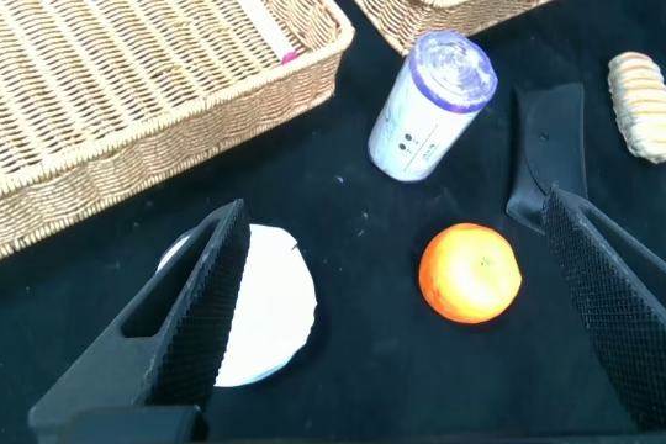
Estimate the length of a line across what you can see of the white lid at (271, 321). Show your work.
Physical size ≈ 9.4 cm
Opposite edges: (258, 381), (290, 235)
Apparent size = √((290 - 258)² + (381 - 235)²) = 149 px
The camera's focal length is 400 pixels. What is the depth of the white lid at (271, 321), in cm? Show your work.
Distance = focal length × physical size / apparent size = 400 × 9.4 / 149 = 25.2 cm
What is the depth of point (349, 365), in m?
0.28
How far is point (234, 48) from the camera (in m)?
0.34
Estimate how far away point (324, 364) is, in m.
0.28
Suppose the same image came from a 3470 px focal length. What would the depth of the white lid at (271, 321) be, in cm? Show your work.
Distance = focal length × physical size / apparent size = 3470 × 9.4 / 149 = 218.9 cm
